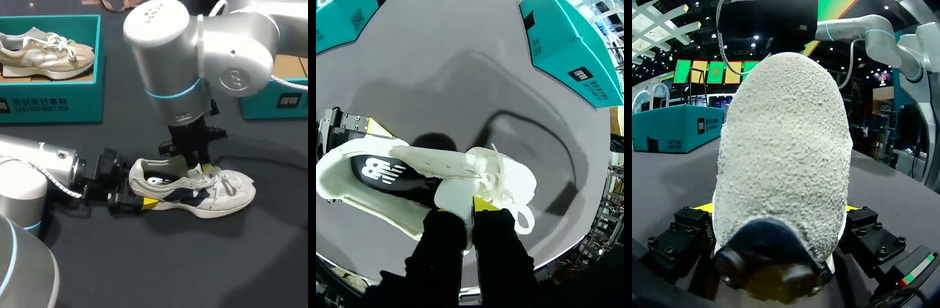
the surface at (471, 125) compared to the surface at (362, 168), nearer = surface at (362, 168)
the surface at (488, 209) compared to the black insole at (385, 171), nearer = surface at (488, 209)
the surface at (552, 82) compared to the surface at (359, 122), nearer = surface at (359, 122)
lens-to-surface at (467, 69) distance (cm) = 20.1
